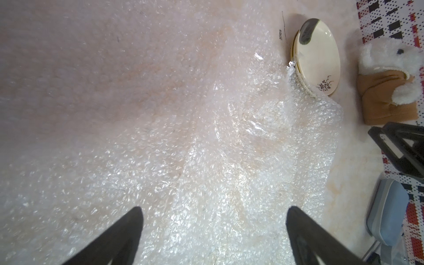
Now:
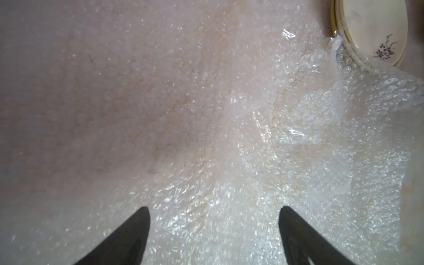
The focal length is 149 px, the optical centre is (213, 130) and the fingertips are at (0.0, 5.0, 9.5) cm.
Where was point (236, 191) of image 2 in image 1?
[208, 156]
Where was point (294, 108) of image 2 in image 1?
[258, 109]
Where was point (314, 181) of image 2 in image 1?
[266, 165]
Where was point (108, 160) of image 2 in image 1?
[118, 112]
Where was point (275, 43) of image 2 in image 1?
[249, 60]
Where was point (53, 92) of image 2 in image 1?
[88, 55]
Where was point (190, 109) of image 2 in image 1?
[183, 91]
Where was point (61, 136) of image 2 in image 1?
[87, 87]
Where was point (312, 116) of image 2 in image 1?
[271, 118]
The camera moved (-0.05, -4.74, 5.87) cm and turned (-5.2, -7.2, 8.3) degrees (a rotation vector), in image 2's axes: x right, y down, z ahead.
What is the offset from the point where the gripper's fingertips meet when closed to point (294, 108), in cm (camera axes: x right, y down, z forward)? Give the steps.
Same point in image 1: (258, 109)
Lens distortion: small
Without the rotation = (258, 109) rotated by (5.2, 7.2, -8.3) degrees = (276, 86)
Shift in y = 86 - 108 = -22 px
Pixels from centre = 86 - 130 = -44 px
Depth = (focal length * move down - pixels from centre * move ahead) / shift = (149 * (-4.74) - (-44) * 5.87) / (-22) = (-706.26 - (-258.28)) / (-22) = -447.98 / (-22) = 20.4 cm
Right of the camera = (x - centre x) * depth / focal length = (294 - 213) * 20.4 / 149 = 11.1 cm
Down from the camera = (y - centre y) * depth / focal length = (108 - 130) * 20.4 / 149 = -3.0 cm
From the fingertips = (right, down, depth) - fingertips = (11.1, -3.0, 20.4) - (0.0, 5.0, 9.5) = (11.1, -8.0, 10.9) cm
Between the fingers? no
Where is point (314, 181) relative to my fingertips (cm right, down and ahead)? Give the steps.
Same point in image 1: (266, 165)
Lens distortion: small
Without the rotation = (266, 165) rotated by (5.2, 7.2, -8.3) degrees = (291, 143)
Shift in y = 143 - 181 = -38 px
Pixels from centre = 143 - 130 = 13 px
Depth = (focal length * move down - pixels from centre * move ahead) / shift = (149 * (-4.74) - 13 * 5.87) / (-38) = (-706.26 - 76.31) / (-38) = -782.57 / (-38) = 20.6 cm
Right of the camera ≈ 13.9 cm
Down from the camera ≈ 6.6 cm
From the fingertips = (right, down, depth) - fingertips = (13.9, 6.6, 20.6) - (0.0, 5.0, 9.5) = (13.9, 1.6, 11.1) cm
Between the fingers? no
